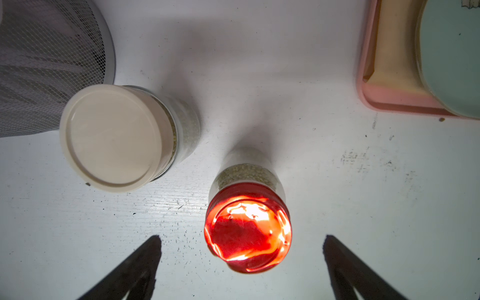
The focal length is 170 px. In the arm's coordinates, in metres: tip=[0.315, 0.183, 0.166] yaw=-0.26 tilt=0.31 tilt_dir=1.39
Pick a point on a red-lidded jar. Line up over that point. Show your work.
Red-lidded jar: at (248, 228)
Spot straight below the gripper: (242, 223)
Error right in the image: about 0.004 m
Error up in the image: about -0.003 m
Image right, in the arm's axes = (cos(yaw), sin(yaw)) = (cos(-0.26), sin(-0.26)) = (0.966, -0.257)
Image up, in the arm's axes = (-sin(yaw), cos(yaw)) = (0.257, 0.966)
Move = error right * image right + error up * image up = 0.004 * (0.966, -0.257) + (-0.003) * (0.257, 0.966) = (0.003, -0.004) m
Goal = tip + move = (0.315, 0.183) + (0.003, -0.004) = (0.318, 0.179) m
Distance to move = sqrt(0.003^2 + (-0.004)^2) = 0.005 m
Lined up to begin with (within 0.02 m)? 0.005 < 0.02, so yes
